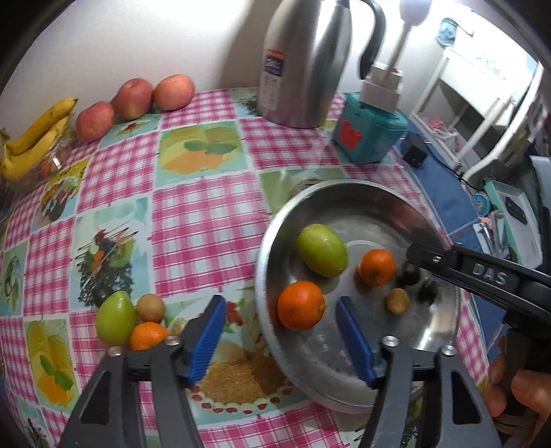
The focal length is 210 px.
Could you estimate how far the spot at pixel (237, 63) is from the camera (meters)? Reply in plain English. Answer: 0.293 m or so.
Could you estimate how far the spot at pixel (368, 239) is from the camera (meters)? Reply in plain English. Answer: Roughly 0.228 m from the viewpoint.
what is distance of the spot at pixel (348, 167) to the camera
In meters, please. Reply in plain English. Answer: Roughly 0.276 m.
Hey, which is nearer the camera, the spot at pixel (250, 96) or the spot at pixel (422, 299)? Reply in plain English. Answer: Should be the spot at pixel (422, 299).
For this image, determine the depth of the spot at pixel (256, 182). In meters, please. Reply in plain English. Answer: Somewhere near 0.235 m.
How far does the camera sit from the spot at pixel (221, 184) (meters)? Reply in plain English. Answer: Roughly 0.227 m from the viewpoint.
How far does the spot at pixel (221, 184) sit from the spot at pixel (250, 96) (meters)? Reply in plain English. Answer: Roughly 0.238 m.
